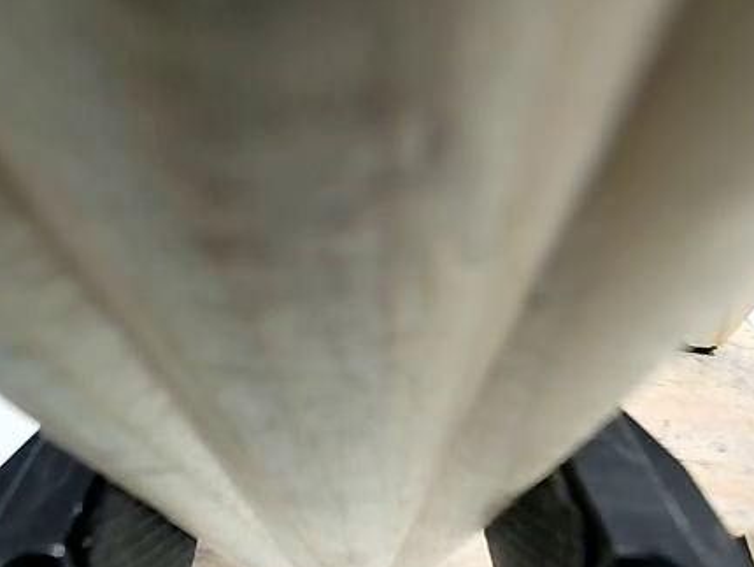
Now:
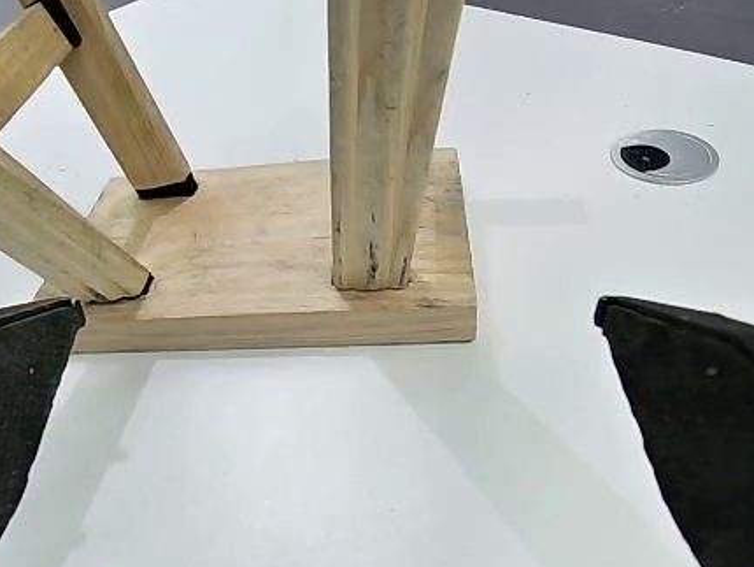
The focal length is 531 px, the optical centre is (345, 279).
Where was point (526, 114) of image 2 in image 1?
hidden
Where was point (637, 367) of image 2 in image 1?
on the gripper
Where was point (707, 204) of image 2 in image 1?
out of view
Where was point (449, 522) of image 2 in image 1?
out of view
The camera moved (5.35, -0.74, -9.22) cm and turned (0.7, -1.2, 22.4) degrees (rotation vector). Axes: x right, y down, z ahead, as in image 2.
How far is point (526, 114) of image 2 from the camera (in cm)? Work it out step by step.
Same point in image 1: hidden, so can't triangulate
Estimated depth ≈ 39.1 cm
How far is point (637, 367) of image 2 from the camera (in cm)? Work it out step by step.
Same point in image 1: it moves with the camera, so can't triangulate
Estimated depth ≈ 8.7 cm
